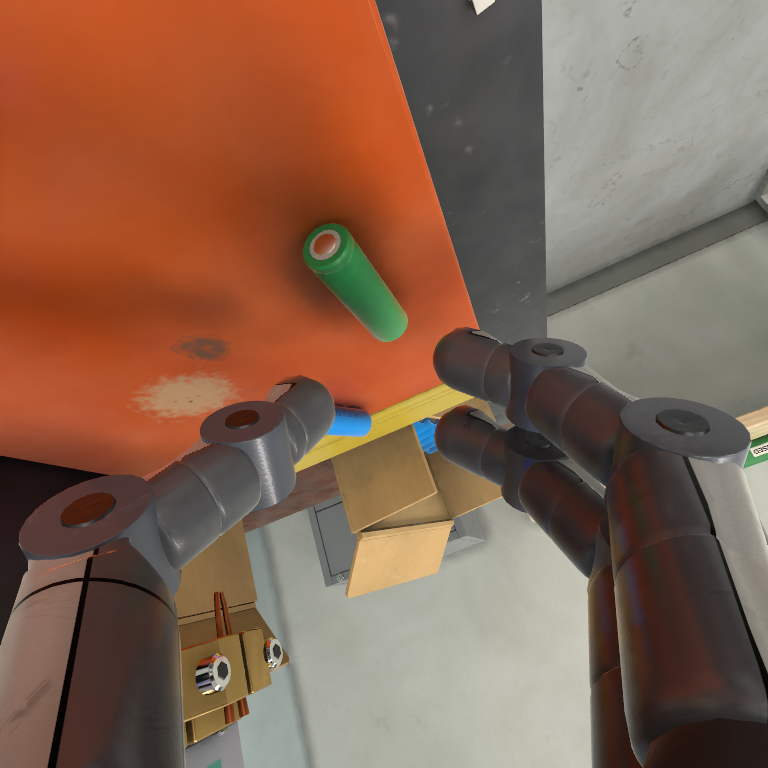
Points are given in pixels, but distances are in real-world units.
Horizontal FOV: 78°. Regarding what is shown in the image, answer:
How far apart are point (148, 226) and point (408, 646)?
1.792m

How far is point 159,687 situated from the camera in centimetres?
5.7

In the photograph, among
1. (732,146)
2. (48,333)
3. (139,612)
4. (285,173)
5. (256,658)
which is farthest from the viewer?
(732,146)

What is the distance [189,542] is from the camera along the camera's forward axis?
8.6 centimetres

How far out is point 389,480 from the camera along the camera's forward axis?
0.309 meters

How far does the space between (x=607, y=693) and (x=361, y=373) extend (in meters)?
0.158

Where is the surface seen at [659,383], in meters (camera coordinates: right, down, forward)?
(0.955, -0.002, 1.649)

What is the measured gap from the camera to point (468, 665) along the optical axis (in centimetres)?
155.7

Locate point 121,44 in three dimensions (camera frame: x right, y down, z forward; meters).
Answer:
(-0.043, -0.056, 0.078)

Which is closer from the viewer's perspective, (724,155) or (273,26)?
(273,26)

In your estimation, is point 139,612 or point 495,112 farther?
point 495,112

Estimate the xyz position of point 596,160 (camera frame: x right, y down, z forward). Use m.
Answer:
(0.581, -0.611, 1.299)

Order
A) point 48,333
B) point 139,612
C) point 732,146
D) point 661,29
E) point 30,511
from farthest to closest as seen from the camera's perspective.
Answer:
1. point 732,146
2. point 661,29
3. point 30,511
4. point 48,333
5. point 139,612

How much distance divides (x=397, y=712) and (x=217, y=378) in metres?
1.779

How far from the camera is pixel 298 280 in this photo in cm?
14.3

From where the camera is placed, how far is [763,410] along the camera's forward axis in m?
1.040

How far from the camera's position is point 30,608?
0.205 feet

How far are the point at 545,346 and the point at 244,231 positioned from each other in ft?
0.258

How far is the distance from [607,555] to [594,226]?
5.631 ft

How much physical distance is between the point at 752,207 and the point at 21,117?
2.247m

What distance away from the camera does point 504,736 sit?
1465 millimetres

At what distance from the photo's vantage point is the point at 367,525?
0.316 m

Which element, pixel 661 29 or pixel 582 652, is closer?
pixel 661 29
